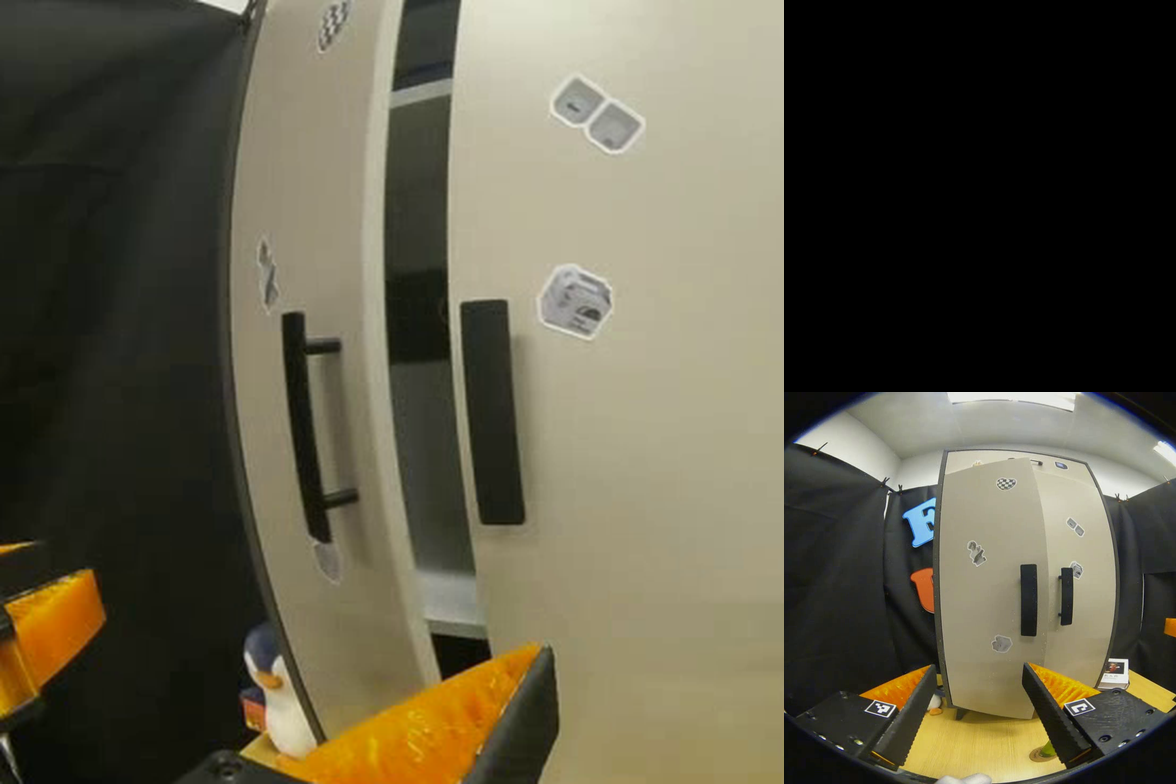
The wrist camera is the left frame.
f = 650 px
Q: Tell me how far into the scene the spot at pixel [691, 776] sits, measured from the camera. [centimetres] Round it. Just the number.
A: 37
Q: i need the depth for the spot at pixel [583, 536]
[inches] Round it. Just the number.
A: 15
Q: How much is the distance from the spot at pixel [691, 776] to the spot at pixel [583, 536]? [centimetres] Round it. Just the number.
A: 25
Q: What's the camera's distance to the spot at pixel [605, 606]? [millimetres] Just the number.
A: 384
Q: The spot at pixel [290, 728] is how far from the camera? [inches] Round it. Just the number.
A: 26
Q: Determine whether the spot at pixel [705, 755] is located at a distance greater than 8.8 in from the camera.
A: Yes.
